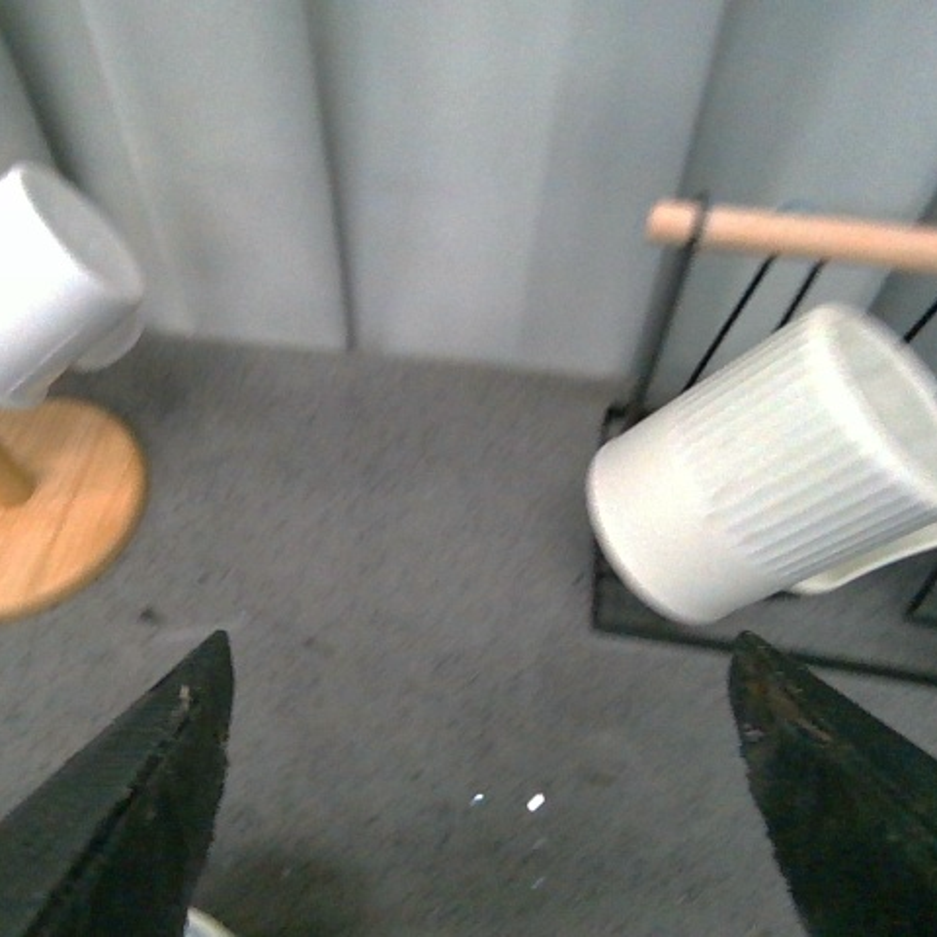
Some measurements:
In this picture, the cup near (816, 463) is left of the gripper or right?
Going by the photo, right.
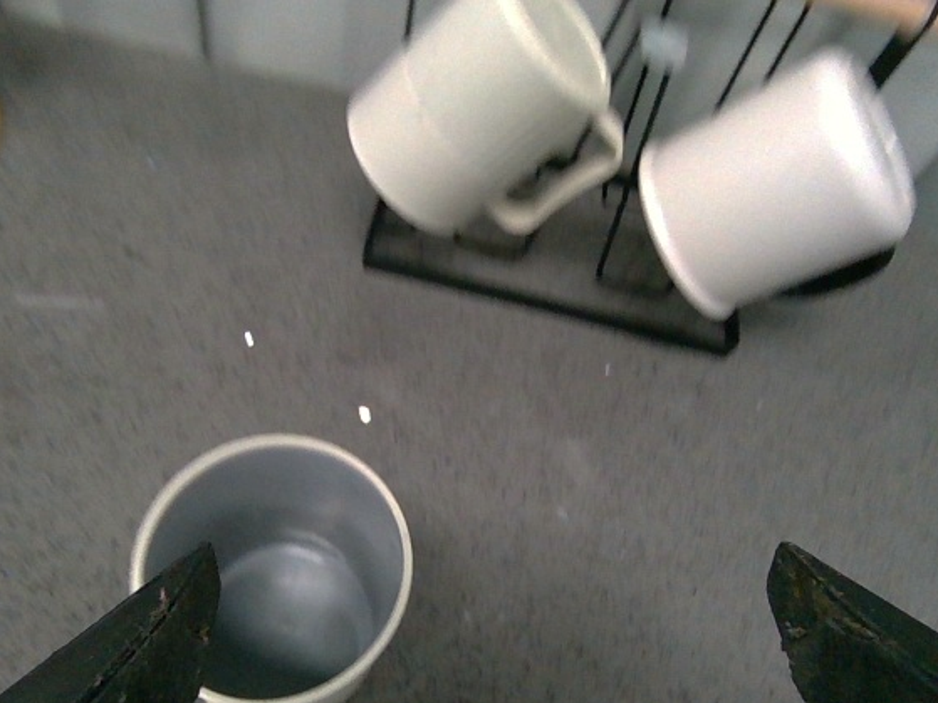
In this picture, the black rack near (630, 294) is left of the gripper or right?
Going by the photo, right.
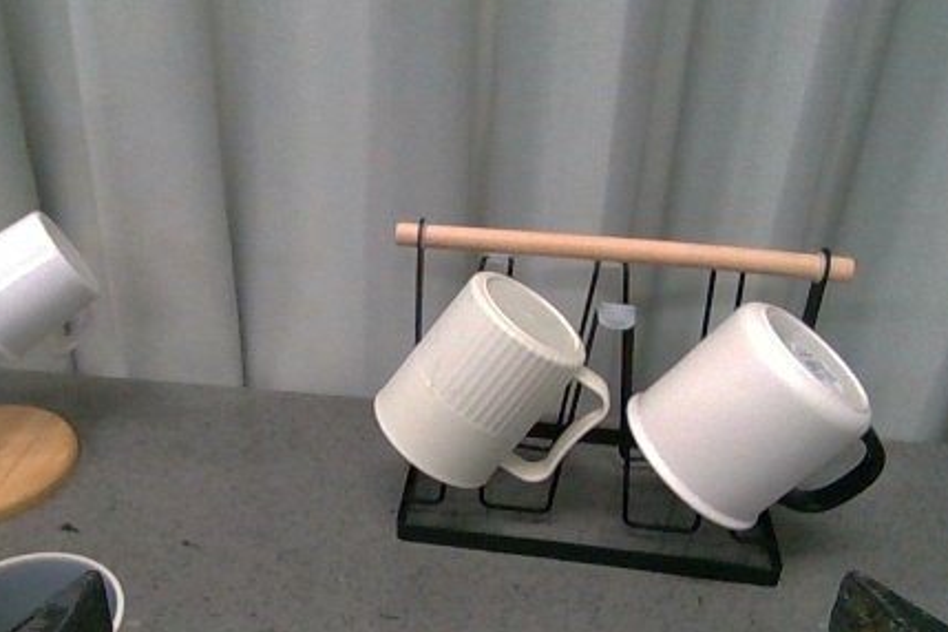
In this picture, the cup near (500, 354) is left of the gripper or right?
Going by the photo, right.
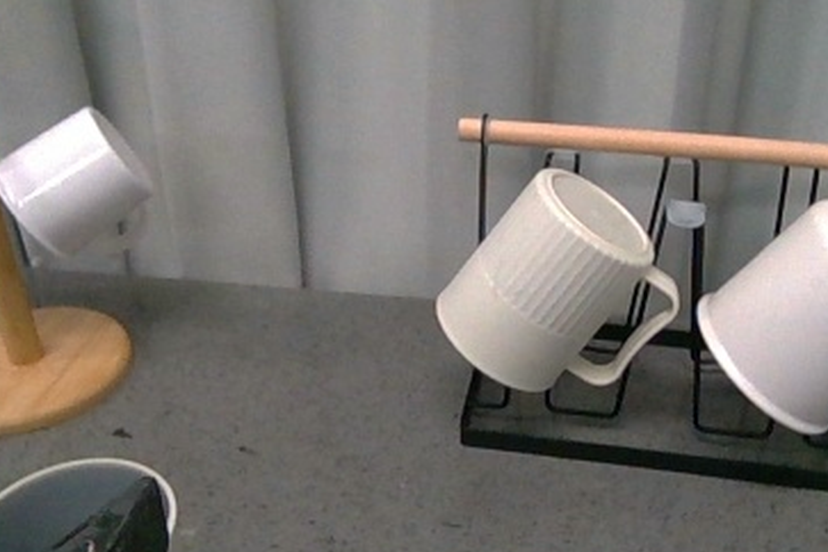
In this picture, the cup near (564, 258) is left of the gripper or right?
Going by the photo, right.
